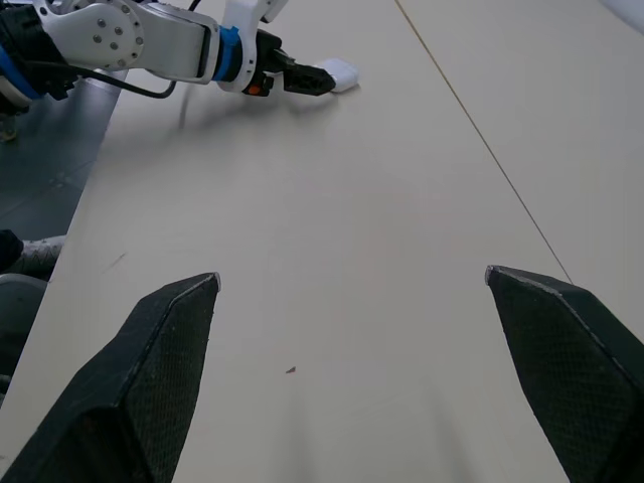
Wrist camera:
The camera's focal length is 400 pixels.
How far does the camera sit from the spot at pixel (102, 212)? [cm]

Relative to the camera, the spot at pixel (102, 212) sits at a depth of 31.1 cm.

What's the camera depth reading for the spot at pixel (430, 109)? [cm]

In camera coordinates, the spot at pixel (430, 109) has a depth of 42.7 cm.

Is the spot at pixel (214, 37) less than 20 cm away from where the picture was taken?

No.

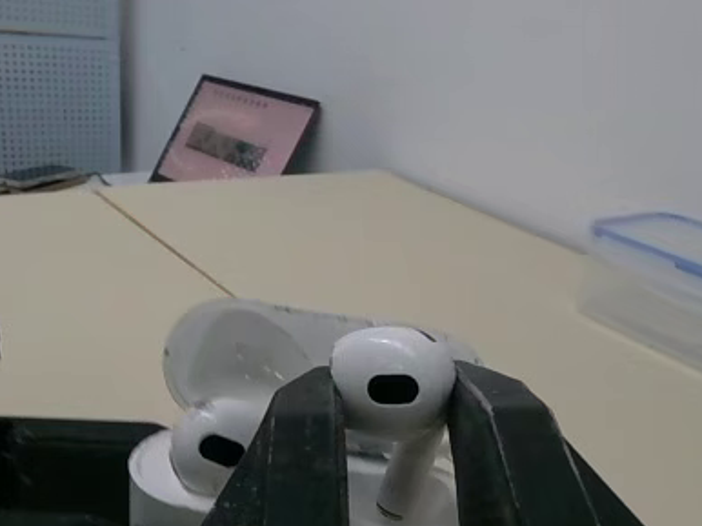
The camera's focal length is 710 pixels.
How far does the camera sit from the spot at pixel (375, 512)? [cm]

Relative to the camera, the spot at pixel (375, 512) sits at a depth of 9.6 cm.

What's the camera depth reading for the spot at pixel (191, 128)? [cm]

In camera coordinates, the spot at pixel (191, 128) has a depth of 114.4 cm.

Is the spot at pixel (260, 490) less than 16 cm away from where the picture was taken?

Yes.

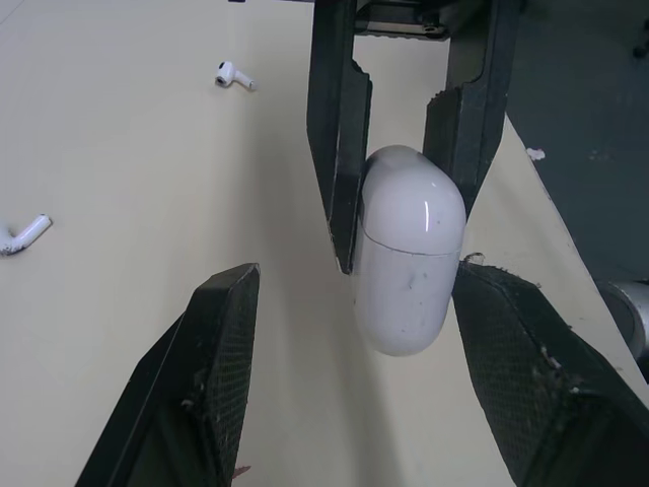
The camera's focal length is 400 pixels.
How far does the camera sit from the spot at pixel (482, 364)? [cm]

Relative to the camera, the spot at pixel (482, 364) sits at a depth of 7.8 cm.

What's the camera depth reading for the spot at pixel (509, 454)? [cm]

In camera coordinates, the spot at pixel (509, 454) has a depth of 7.1 cm.

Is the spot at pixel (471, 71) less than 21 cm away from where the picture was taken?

Yes.

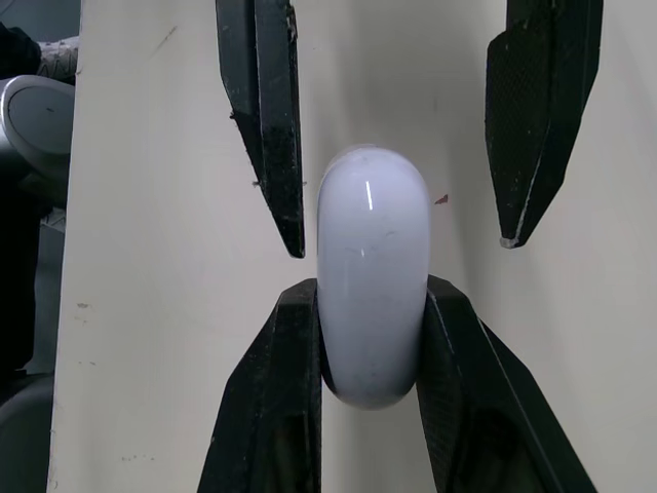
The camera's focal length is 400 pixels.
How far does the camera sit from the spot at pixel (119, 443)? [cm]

Relative to the camera, the spot at pixel (119, 443) sits at a depth of 15.3 cm.

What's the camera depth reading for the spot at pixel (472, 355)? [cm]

In camera coordinates, the spot at pixel (472, 355) has a depth of 6.4 cm.

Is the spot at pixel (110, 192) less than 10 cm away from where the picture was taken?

No.

